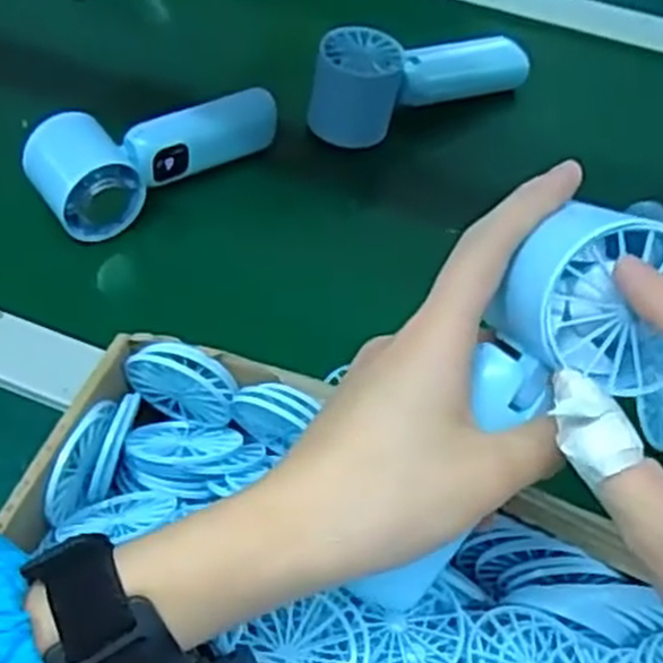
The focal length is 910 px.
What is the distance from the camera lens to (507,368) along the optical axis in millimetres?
309

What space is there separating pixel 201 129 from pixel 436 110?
0.591ft

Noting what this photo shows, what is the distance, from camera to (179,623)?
254 mm

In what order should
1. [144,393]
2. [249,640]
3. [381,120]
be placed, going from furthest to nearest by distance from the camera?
1. [381,120]
2. [144,393]
3. [249,640]

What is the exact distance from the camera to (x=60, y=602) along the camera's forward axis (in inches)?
9.87

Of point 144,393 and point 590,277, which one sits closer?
point 590,277

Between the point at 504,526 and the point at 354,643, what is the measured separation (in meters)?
0.088

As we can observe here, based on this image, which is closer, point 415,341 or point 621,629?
point 415,341

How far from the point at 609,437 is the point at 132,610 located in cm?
14.7

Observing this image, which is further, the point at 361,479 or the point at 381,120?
the point at 381,120

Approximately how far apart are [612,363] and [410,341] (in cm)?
6.3

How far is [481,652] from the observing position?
0.337 m

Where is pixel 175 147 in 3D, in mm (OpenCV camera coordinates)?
(-95, -110, 555)

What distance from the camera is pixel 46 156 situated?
0.531 m

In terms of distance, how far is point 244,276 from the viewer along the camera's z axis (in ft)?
2.259

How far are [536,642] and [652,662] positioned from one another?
0.137 feet

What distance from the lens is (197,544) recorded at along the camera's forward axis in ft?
0.865

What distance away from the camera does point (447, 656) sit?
333 millimetres

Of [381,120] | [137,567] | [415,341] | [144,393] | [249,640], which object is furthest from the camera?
[381,120]

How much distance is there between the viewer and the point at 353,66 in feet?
1.919

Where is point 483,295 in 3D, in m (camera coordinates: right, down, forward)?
(0.048, -0.011, 0.297)

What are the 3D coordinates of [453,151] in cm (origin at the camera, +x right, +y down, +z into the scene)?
(8.6, -12.7, 67.6)

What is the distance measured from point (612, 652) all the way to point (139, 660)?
0.187m
